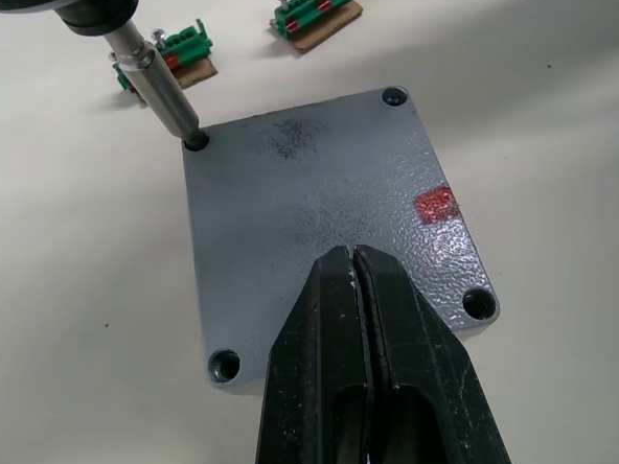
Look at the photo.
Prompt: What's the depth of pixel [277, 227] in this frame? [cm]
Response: Depth: 11.2 cm.

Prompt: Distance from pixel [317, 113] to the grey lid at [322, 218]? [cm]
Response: ~3.7 cm

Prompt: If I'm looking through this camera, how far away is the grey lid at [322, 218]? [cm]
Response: 11.2 cm, roughly.

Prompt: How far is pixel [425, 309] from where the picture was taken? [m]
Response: Around 0.072 m.

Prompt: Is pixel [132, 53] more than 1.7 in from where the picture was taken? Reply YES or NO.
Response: YES

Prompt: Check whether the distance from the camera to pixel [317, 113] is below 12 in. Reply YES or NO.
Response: YES

